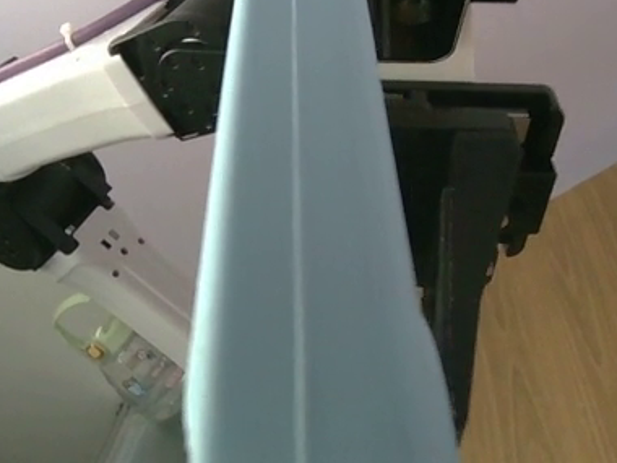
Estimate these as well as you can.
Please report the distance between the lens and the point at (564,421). Maybe 48.8 cm.
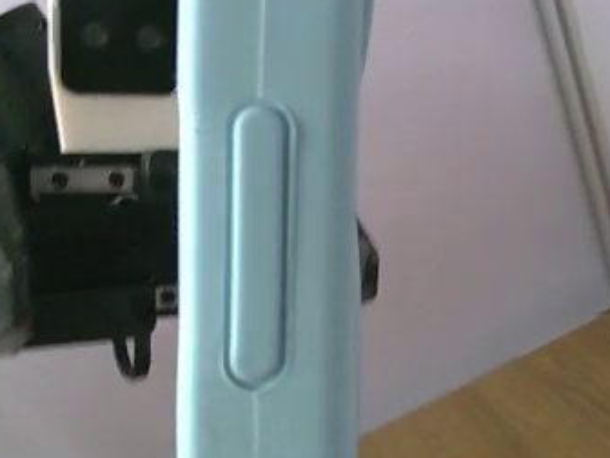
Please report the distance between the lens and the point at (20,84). Maybe 29.2 cm.
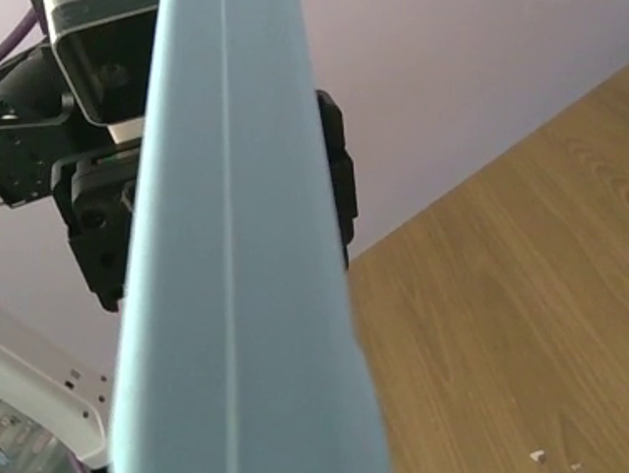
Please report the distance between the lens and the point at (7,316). Maybe 48.9 cm.
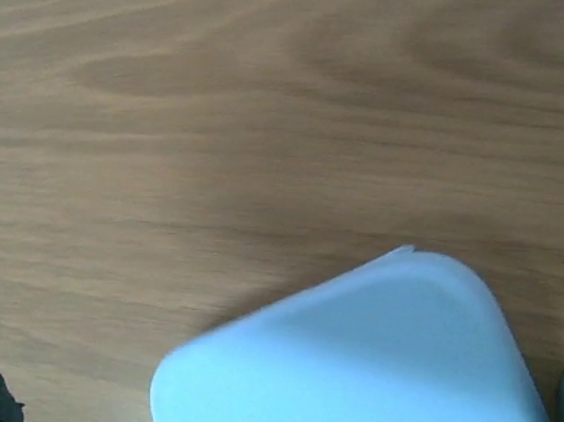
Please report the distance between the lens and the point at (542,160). Maybe 9.4 cm.
